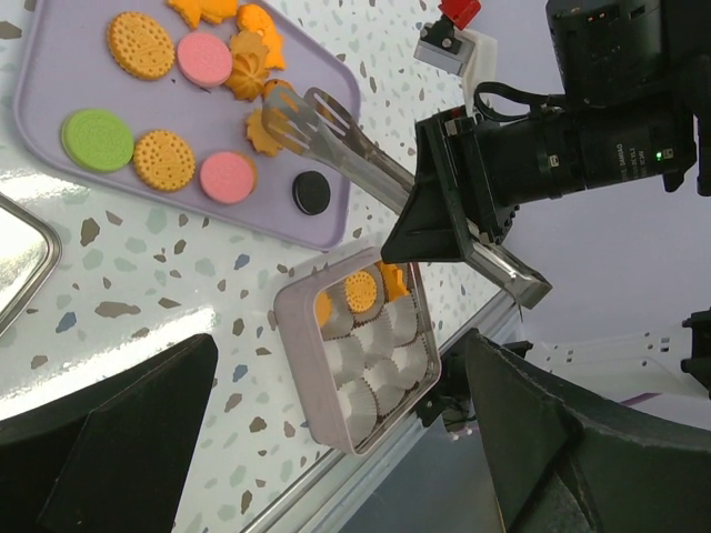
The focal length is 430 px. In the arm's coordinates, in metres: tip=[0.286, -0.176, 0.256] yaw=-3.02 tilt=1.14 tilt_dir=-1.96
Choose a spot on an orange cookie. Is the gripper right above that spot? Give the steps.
Orange cookie: at (141, 47)
Where the gripper would land: (100, 320)
Gap right in the image ≈ 0.013 m
Gap up in the image ≈ 0.208 m
Image right, in the arm's axes = (cos(yaw), sin(yaw)) = (cos(-3.02), sin(-3.02)) = (-0.993, -0.121)
Image up, in the arm's axes = (-sin(yaw), cos(yaw)) = (0.121, -0.993)
Move = gap right * image right + gap up * image up = 0.013 * (-0.993, -0.121) + 0.208 * (0.121, -0.993) = (0.012, -0.208) m
Target = tip + move = (0.286, -0.176) + (0.012, -0.208) = (0.298, -0.384) m
Distance to move = sqrt(0.012^2 + (-0.208)^2) = 0.208 m
Lined up (within 0.02 m)? 0.208 >= 0.02, so no
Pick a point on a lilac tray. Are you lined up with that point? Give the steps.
Lilac tray: at (70, 72)
Where the gripper would land: (100, 320)
Gap right in the image ≈ -0.029 m
Gap up in the image ≈ 0.174 m
Image right, in the arm's axes = (cos(yaw), sin(yaw)) = (cos(-3.02), sin(-3.02)) = (-0.993, -0.121)
Image up, in the arm's axes = (-sin(yaw), cos(yaw)) = (0.121, -0.993)
Move = gap right * image right + gap up * image up = -0.029 * (-0.993, -0.121) + 0.174 * (0.121, -0.993) = (0.050, -0.169) m
Target = tip + move = (0.286, -0.176) + (0.050, -0.169) = (0.336, -0.345) m
Distance to move = sqrt(0.050^2 + (-0.169)^2) = 0.176 m
Lined up (within 0.02 m)? 0.176 >= 0.02, so no
